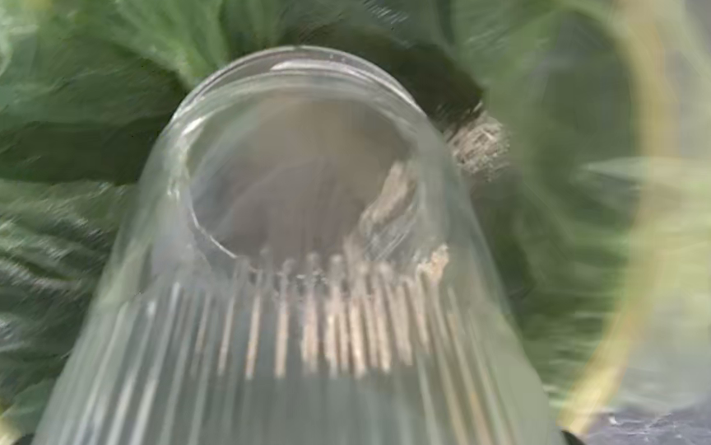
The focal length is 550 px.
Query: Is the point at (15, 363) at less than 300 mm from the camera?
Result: yes
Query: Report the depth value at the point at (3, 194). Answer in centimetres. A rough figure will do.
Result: 18
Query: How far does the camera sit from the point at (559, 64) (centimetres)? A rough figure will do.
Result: 15
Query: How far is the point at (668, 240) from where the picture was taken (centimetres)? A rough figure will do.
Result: 13
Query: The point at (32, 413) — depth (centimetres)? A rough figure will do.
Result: 17
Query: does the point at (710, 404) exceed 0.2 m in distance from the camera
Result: yes
